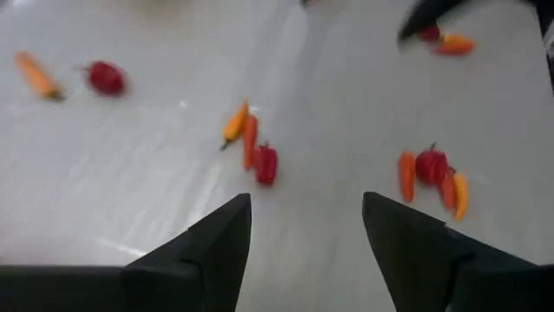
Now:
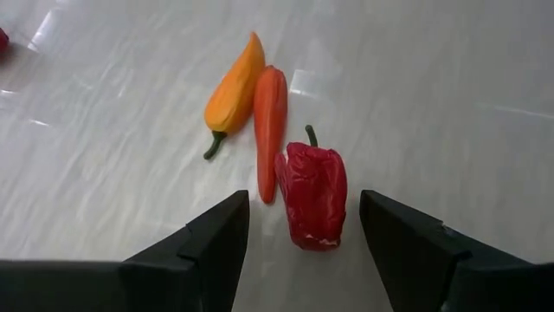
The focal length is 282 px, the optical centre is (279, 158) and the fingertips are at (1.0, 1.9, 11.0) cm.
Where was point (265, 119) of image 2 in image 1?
[248, 137]
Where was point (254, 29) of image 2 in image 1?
[246, 96]
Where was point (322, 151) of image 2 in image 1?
[269, 148]
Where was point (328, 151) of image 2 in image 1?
[272, 149]
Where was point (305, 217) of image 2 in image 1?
[262, 172]
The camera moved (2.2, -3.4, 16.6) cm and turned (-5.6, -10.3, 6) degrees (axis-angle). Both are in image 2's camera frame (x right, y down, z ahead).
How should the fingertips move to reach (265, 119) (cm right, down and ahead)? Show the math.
In image 1: (248, 137)
Lens distortion: small
Without the rotation = (248, 137) rotated by (5.6, 10.3, -6) degrees = (295, 110)
Shift in x = 295 - 265 = 30 px
Pixels from centre = 295 - 279 = 16 px
Depth = (focal length · move right - pixels from centre · move ahead) / shift = (282 · 2.2 - 16 · 16.6) / 30 = (620.4 - 265.6) / 30 = 354.8 / 30 = 11.8 cm
Right of the camera = (x - centre x) · depth / focal length = (265 - 279) · 11.8 / 282 = -0.6 cm
Down from the camera = (y - centre y) · depth / focal length = (119 - 158) · 11.8 / 282 = -1.6 cm
From the fingertips = (right, down, depth) - fingertips = (-0.6, -1.6, 11.8) - (1.0, 1.9, 11.0) = (-1.6, -3.5, 0.8) cm
Between the fingers? no
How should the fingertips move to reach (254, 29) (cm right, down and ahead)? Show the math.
In image 1: (246, 96)
Lens distortion: small
Without the rotation = (246, 96) rotated by (5.6, 10.3, -6) degrees = (289, 68)
Shift in y = 68 - 29 = 39 px
Pixels from centre = 68 - 158 = -90 px
Depth = (focal length · move down - pixels from centre · move ahead) / shift = (282 · (-3.4) - (-90) · 16.6) / 39 = (-958.8 - (-1494)) / 39 = 535.2 / 39 = 13.7 cm
Right of the camera = (x - centre x) · depth / focal length = (254 - 279) · 13.7 / 282 = -1.2 cm
Down from the camera = (y - centre y) · depth / focal length = (29 - 158) · 13.7 / 282 = -6.3 cm
From the fingertips = (right, down, depth) - fingertips = (-1.2, -6.3, 13.7) - (1.0, 1.9, 11.0) = (-2.2, -8.2, 2.7) cm
Between the fingers? no
